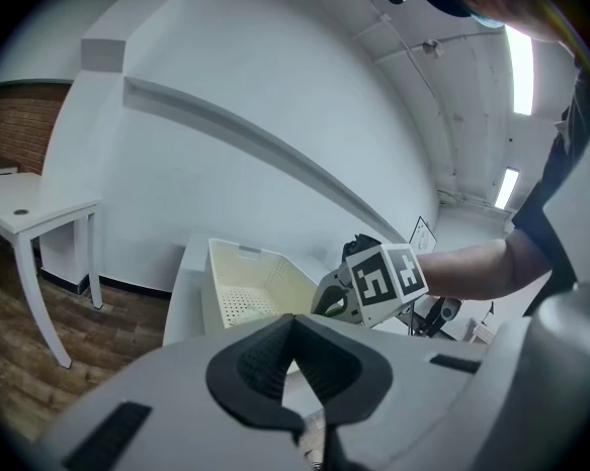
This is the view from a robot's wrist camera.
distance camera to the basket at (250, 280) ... 46.3 centimetres
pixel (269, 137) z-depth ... 97.5 centimetres
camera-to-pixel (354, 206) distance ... 171.5 centimetres
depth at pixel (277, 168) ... 115.1 centimetres
